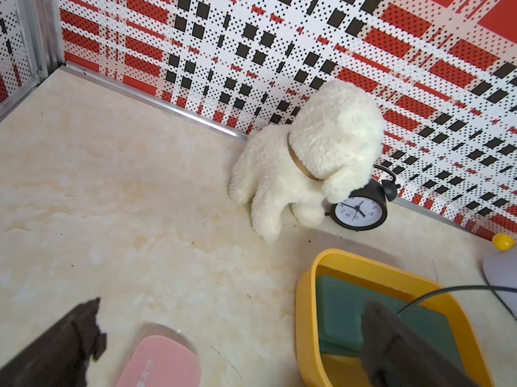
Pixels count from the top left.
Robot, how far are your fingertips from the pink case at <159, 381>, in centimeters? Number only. 24.7
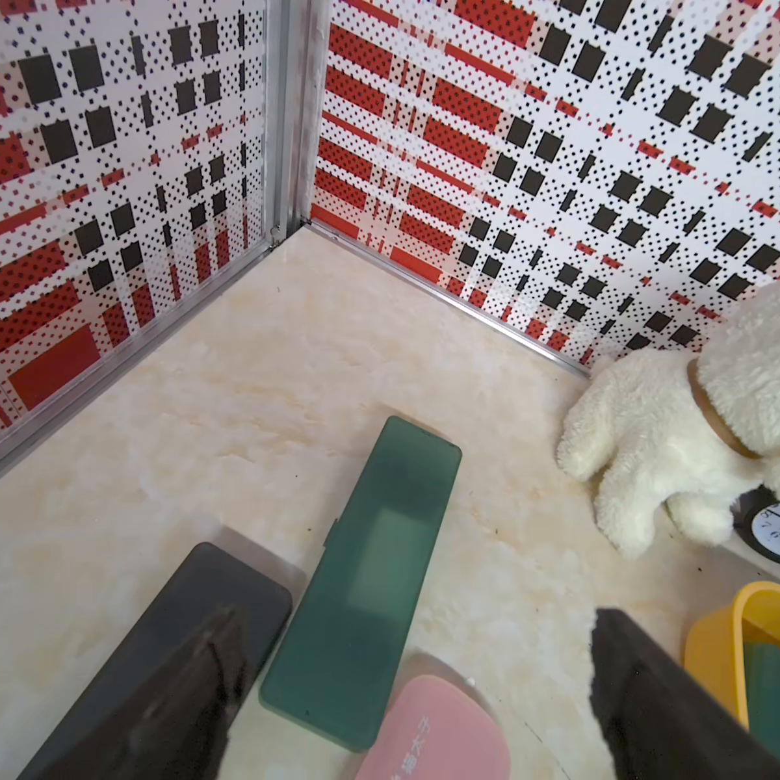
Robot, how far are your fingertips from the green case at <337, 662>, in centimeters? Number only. 19.1
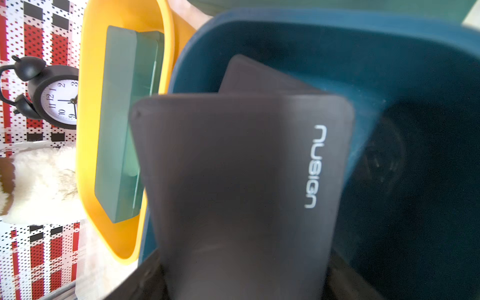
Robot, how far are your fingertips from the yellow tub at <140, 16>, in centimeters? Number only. 23.2
